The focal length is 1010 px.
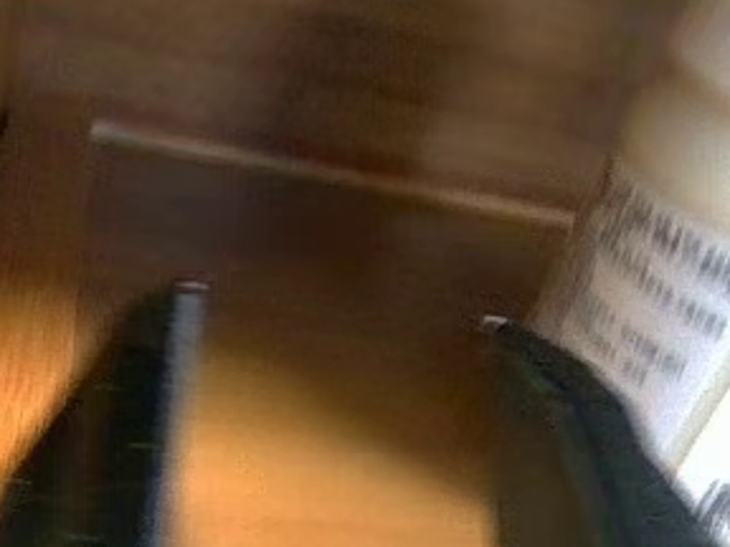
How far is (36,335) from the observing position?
0.14 meters

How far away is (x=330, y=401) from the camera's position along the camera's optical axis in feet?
0.53

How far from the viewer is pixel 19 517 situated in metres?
0.07

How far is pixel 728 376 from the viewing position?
14.5cm

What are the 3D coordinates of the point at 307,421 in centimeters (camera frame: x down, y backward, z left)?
(2.3, -15.6, 0.9)

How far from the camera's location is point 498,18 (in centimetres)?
25.9

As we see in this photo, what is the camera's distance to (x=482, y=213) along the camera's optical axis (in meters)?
0.28

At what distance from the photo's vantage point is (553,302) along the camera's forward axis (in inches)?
5.78

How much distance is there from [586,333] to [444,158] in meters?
0.13

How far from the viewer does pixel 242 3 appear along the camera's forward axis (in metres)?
0.24

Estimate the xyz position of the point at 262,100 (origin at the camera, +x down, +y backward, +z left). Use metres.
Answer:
(-0.045, -0.256, 0.027)

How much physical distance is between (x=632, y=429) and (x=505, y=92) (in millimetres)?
190

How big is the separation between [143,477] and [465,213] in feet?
0.69

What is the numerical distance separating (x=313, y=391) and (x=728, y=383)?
0.204 ft

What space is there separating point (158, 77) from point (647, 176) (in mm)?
139

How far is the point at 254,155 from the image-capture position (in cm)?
26.2

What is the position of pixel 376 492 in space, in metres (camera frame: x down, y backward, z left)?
(0.033, -0.150, -0.001)
